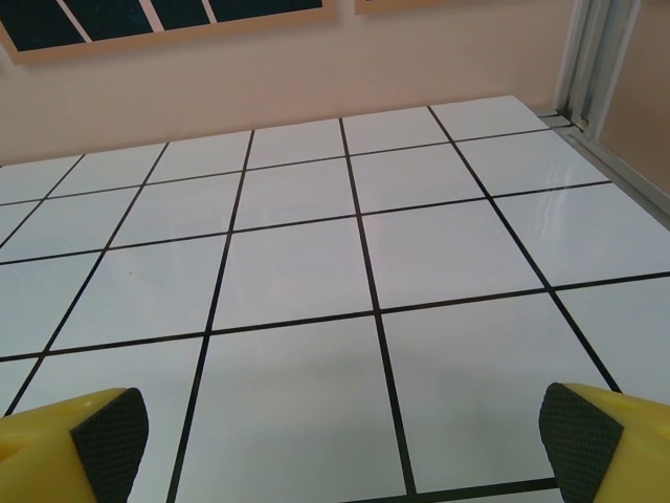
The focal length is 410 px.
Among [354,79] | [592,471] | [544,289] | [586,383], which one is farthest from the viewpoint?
[354,79]

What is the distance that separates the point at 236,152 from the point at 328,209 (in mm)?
157

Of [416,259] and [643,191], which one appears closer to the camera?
[416,259]

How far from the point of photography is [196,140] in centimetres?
46.6

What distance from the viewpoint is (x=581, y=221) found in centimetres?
28.3

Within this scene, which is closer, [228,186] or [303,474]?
[303,474]

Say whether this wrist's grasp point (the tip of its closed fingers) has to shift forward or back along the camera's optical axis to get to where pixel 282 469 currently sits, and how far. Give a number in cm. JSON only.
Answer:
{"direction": "forward", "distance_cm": 8.6}

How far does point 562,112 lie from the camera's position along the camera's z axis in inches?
18.11

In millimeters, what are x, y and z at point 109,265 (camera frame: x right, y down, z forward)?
(-168, 7, 306)

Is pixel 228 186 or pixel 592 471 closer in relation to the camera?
pixel 592 471

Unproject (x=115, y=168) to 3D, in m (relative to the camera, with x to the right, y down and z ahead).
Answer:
(-0.233, -0.093, 0.437)

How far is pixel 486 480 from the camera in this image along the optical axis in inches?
6.54

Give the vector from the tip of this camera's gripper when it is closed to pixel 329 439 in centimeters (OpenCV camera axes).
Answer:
(-0.5, 4.9, 9.4)

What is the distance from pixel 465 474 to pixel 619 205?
229mm

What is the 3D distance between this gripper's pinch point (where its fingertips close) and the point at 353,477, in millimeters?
99

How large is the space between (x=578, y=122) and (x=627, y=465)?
46.5 centimetres

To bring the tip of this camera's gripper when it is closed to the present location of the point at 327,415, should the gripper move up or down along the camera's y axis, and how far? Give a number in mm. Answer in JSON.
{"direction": "down", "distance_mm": 41}

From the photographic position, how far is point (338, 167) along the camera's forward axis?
1.250ft

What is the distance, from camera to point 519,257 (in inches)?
10.36

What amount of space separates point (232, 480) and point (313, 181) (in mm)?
250

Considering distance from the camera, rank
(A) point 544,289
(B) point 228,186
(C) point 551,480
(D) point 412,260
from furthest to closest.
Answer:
(B) point 228,186 > (D) point 412,260 > (A) point 544,289 > (C) point 551,480

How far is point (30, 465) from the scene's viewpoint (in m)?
0.062

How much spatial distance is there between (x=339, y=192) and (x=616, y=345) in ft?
0.721

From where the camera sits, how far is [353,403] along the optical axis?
0.653 feet

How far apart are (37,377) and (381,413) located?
19.6 cm

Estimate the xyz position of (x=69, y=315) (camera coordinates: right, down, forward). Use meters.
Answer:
(-0.175, 0.039, 0.270)

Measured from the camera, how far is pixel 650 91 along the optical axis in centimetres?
36.7
